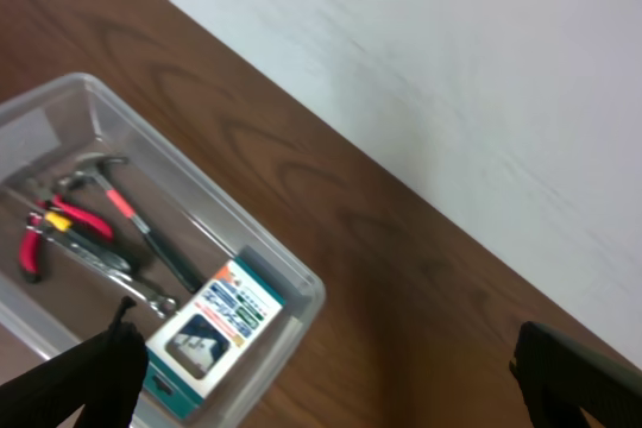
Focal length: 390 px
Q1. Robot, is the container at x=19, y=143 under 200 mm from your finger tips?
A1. No.

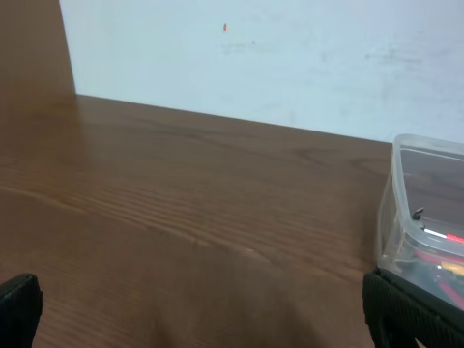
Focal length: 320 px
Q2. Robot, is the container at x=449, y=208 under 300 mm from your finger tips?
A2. No.

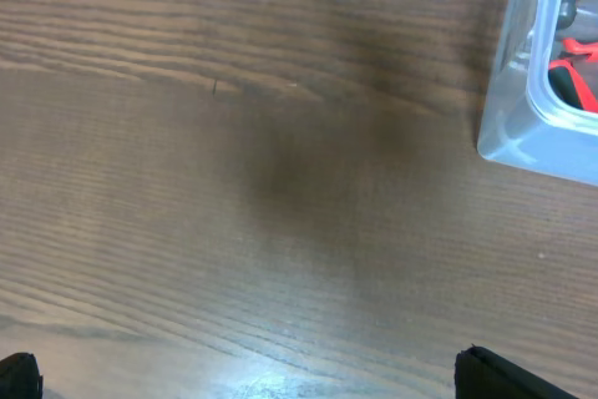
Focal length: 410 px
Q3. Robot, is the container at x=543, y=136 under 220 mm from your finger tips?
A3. Yes.

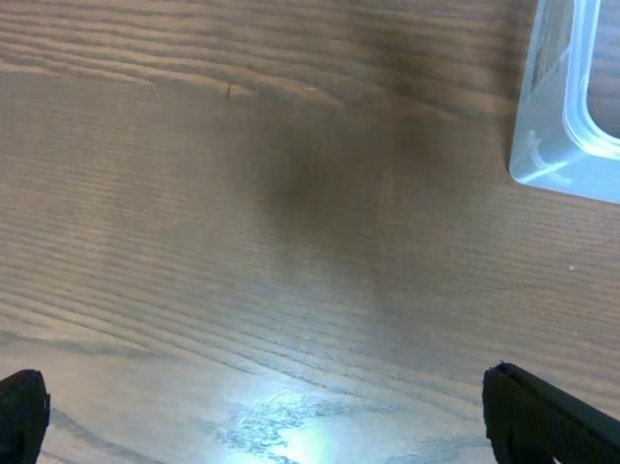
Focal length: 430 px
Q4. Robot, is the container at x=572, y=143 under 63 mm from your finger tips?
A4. No.

